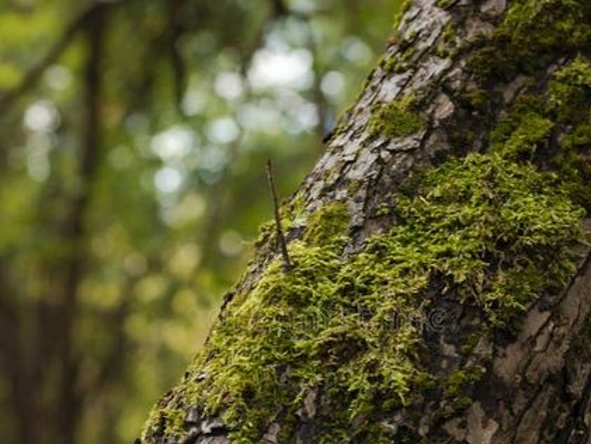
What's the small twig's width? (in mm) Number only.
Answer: 4
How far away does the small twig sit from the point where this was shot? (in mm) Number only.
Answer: 984
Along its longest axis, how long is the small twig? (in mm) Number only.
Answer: 79
